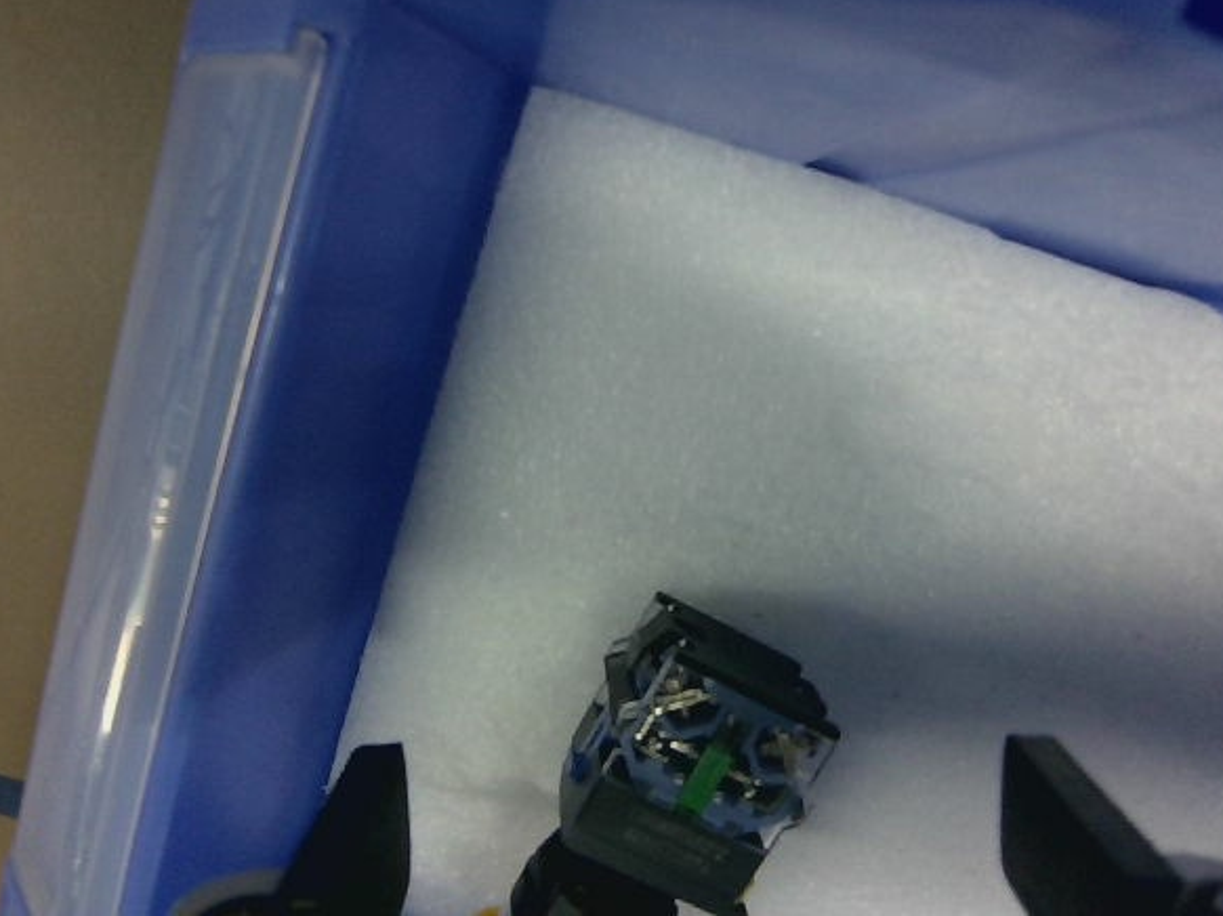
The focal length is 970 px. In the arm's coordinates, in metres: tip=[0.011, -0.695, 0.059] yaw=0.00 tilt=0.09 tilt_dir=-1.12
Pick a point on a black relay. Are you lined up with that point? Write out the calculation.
Black relay: at (711, 746)
Where the gripper would land: (696, 764)
Offset right in the picture: about 0.002 m
Offset up in the picture: about 0.003 m
Picture right, in the arm's axes = (cos(yaw), sin(yaw)) = (cos(0.00), sin(0.00)) = (1.000, 0.000)
Picture up, in the arm's axes = (-sin(yaw), cos(yaw)) = (0.000, 1.000)
Move = offset right * picture right + offset up * picture up = 0.002 * (1.000, 0.000) + 0.003 * (0.000, 1.000) = (0.002, 0.003) m
New position = tip + move = (0.011, -0.695) + (0.002, 0.003) = (0.013, -0.692) m
Distance to move = sqrt(0.002^2 + 0.003^2) = 0.004 m
Lined up (within 0.02 m)? 0.004 < 0.02, so yes
